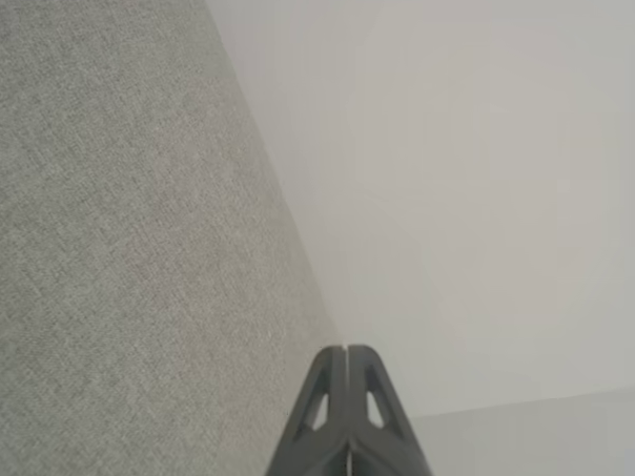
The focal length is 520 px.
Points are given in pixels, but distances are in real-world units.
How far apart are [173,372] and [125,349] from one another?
2.9cm

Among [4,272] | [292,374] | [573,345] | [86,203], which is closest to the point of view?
[4,272]

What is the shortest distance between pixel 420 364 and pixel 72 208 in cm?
66.2

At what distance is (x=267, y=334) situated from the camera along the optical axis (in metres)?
0.316

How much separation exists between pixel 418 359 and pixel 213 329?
56.9 cm

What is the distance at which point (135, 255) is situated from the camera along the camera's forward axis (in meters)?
0.222

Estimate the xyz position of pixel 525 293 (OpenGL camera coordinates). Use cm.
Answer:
(27.1, -7.1, -64.7)

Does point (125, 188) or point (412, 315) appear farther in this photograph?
point (412, 315)

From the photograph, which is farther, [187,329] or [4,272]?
[187,329]

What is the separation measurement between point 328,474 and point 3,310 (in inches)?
5.25

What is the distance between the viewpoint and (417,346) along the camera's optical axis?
0.759m

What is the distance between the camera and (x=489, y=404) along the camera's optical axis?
0.776 m

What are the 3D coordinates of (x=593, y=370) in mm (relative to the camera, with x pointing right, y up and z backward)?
(388, -185, -682)

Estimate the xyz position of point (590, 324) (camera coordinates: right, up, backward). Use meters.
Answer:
(0.358, -0.112, -0.641)

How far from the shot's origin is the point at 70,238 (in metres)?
0.193

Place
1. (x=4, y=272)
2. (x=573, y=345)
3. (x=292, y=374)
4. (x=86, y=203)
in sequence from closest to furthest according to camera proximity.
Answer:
(x=4, y=272) < (x=86, y=203) < (x=292, y=374) < (x=573, y=345)

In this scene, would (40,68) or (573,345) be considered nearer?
(40,68)

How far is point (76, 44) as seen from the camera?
223 mm

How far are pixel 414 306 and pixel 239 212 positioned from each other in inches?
17.82

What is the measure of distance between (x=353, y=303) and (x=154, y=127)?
0.527 meters

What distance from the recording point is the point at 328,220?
2.216ft

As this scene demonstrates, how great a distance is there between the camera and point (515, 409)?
766mm

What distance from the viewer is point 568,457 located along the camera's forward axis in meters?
0.787
